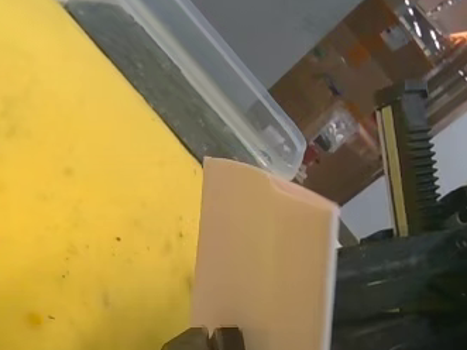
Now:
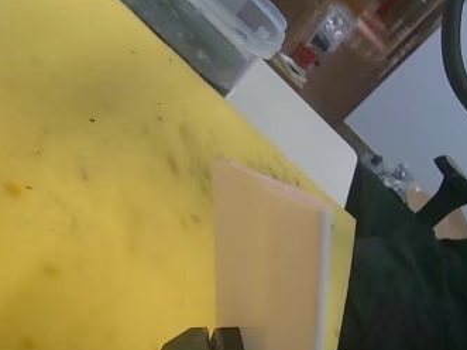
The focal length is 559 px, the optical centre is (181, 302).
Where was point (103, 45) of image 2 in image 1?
[133, 157]
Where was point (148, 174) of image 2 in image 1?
[168, 300]
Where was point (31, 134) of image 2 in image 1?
[58, 258]
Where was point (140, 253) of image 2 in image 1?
out of view
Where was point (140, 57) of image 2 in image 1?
[167, 170]
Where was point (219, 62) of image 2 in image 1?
hidden
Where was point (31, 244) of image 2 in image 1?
out of view
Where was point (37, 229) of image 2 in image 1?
out of view
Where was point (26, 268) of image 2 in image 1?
out of view
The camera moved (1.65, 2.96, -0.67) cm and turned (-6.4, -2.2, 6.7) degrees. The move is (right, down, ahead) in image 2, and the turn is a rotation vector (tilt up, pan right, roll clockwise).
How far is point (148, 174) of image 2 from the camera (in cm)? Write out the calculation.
In image 1: (168, 300)
Lens distortion: small
Corrected for the turn = (168, 300) rotated by (6.4, 2.2, -6.7) degrees = (186, 238)
Disparity in y = 238 - 174 = 64 px
Pixels from centre = 238 - 302 = -64 px
Depth = (focal length * move down - pixels from centre * move ahead) / disparity = (559 * 2.96 - (-64) * (-0.67)) / 64 = (1654.64 - 42.88) / 64 = 1611.76 / 64 = 25.2 cm
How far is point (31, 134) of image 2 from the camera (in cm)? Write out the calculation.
In image 1: (58, 258)
Lens distortion: small
Corrected for the turn = (58, 258) rotated by (6.4, 2.2, -6.7) degrees = (71, 209)
Disparity in y = 209 - 134 = 75 px
Pixels from centre = 209 - 302 = -93 px
Depth = (focal length * move down - pixels from centre * move ahead) / disparity = (559 * 2.96 - (-93) * (-0.67)) / 75 = (1654.64 - 62.31) / 75 = 1592.33 / 75 = 21.2 cm
